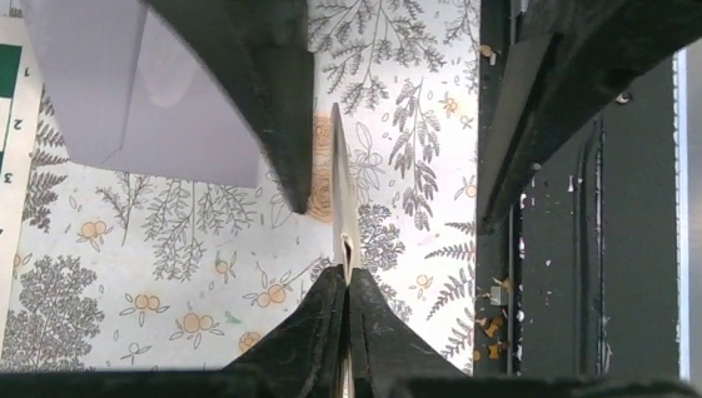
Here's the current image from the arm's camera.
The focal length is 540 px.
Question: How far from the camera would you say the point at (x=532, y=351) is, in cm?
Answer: 37.9

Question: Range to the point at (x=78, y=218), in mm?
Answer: 366

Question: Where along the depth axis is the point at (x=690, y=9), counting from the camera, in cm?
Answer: 8.2

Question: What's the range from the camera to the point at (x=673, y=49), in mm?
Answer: 96

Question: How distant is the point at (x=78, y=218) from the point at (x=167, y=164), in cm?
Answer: 7.0

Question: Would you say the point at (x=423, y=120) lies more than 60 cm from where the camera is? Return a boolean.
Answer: false

